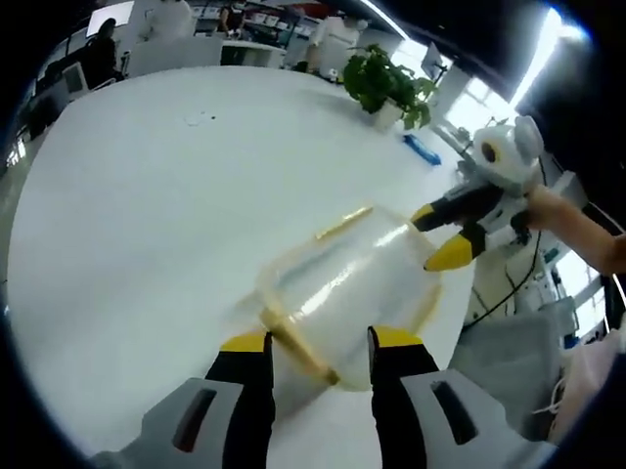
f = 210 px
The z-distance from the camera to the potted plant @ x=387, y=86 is 0.51 meters.
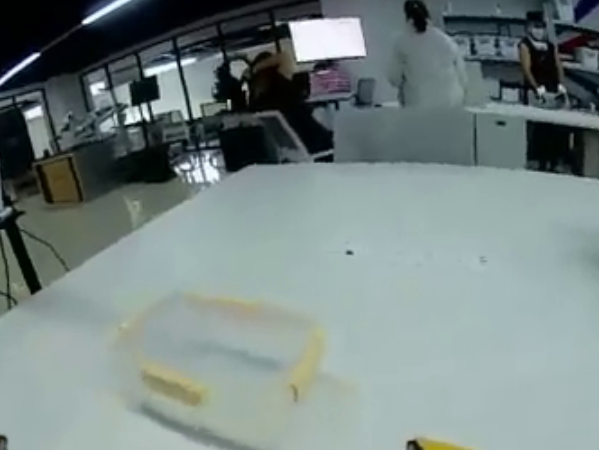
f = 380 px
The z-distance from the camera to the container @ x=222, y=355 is 0.39 meters.
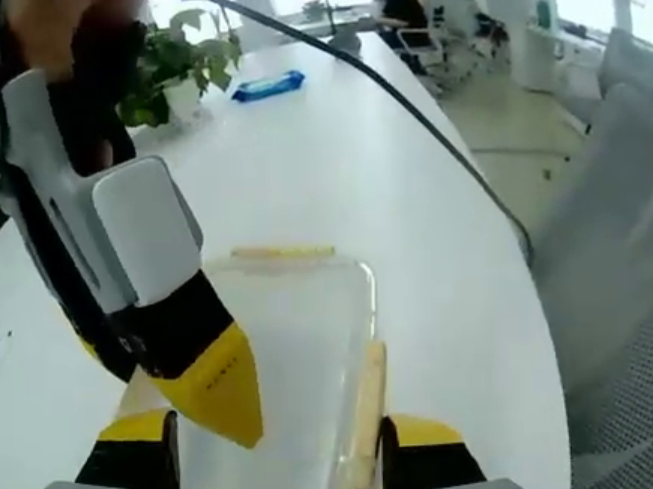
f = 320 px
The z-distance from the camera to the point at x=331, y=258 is 0.27 meters.
